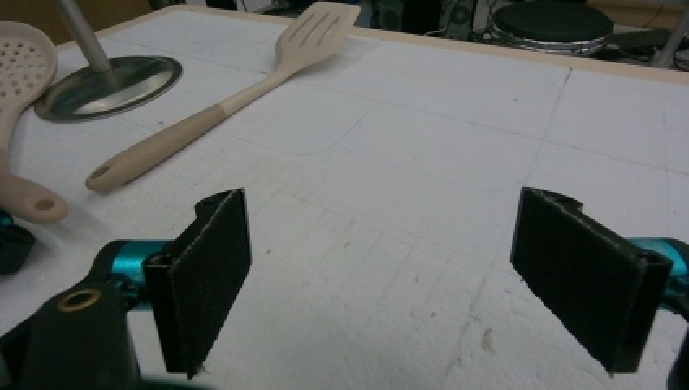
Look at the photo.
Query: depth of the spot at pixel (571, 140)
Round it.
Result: 10 in
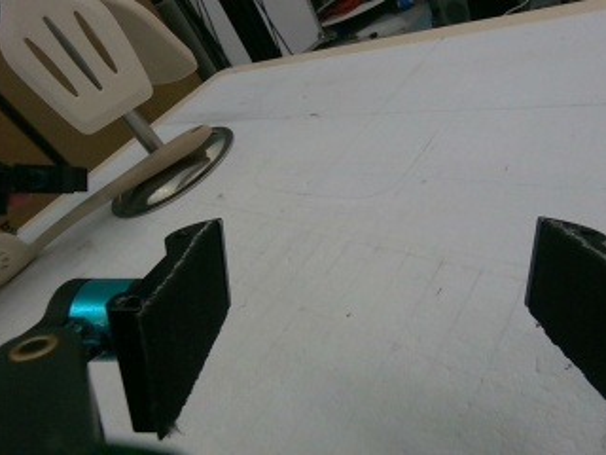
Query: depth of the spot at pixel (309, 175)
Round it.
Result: 12 in
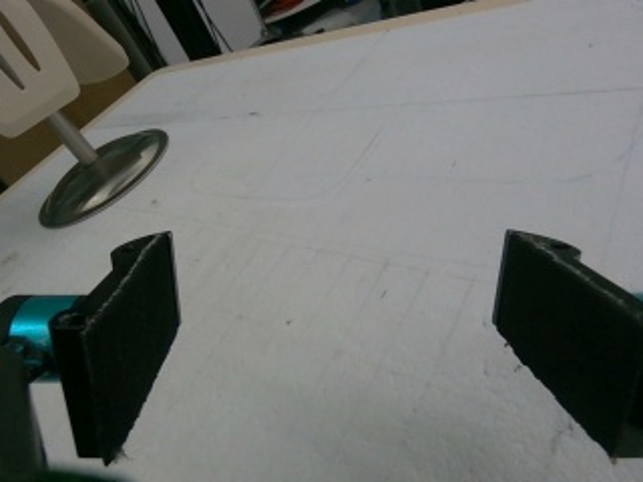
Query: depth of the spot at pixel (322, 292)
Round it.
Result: 8 in
